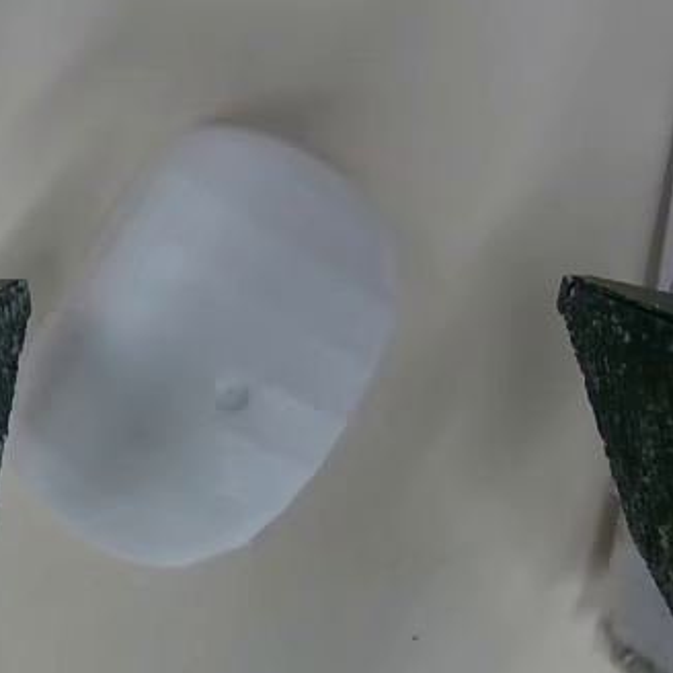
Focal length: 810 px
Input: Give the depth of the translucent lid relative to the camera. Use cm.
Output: 10 centimetres
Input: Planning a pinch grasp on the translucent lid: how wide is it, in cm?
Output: 4 centimetres
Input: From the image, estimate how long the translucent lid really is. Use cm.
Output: 6 centimetres
